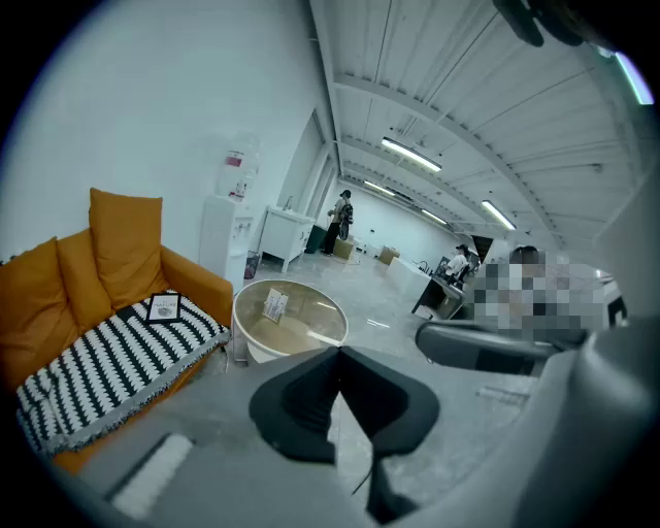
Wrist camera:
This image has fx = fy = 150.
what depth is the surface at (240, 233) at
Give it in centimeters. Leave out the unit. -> 107.8
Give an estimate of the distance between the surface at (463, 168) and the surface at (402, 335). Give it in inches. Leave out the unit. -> 121.9
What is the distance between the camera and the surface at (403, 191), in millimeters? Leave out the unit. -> 4347
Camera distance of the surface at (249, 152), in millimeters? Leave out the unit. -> 835
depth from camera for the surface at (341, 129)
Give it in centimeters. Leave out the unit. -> 272.0
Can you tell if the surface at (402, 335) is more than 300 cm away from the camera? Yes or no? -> no
